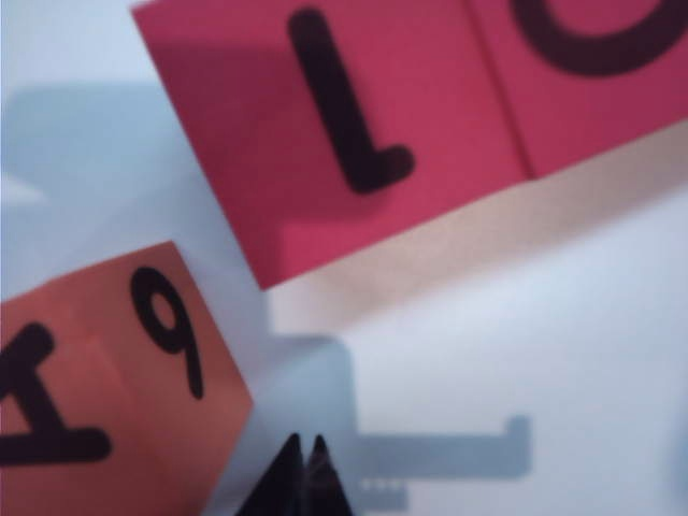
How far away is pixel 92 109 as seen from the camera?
0.415 feet

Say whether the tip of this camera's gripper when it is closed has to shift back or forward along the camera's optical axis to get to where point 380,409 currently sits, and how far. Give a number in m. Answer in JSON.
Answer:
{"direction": "forward", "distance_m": 0.043}

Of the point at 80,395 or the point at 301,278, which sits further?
the point at 301,278

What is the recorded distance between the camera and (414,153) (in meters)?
0.079

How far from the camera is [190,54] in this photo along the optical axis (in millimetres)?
78

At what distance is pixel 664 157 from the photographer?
129 millimetres

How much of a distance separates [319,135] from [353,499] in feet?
0.360

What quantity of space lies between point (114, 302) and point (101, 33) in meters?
0.075

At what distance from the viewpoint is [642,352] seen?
0.445 feet

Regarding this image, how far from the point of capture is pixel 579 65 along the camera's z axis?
7.7cm

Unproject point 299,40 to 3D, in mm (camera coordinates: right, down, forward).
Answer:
(-9, -35, 77)

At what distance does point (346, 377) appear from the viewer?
5.38 inches

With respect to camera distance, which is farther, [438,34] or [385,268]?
[385,268]

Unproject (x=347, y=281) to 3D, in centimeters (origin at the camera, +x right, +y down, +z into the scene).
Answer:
(-0.2, 0.6, 13.3)

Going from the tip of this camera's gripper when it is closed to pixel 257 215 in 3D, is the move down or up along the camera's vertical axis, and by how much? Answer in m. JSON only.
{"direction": "up", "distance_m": 0.045}

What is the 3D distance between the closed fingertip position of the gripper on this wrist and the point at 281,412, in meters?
0.045

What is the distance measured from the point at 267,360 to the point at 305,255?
63 millimetres

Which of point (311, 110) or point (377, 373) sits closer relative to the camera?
point (311, 110)

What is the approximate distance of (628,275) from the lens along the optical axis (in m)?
0.133

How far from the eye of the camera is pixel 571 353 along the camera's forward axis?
0.136 metres

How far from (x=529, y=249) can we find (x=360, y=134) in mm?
73

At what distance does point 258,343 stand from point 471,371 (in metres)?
0.060

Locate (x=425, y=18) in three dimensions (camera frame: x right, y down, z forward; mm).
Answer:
(11, -38, 77)

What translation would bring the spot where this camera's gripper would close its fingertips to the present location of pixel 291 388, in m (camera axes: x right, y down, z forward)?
(-0.008, -0.002, 0.042)

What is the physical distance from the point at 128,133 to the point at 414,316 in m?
0.090
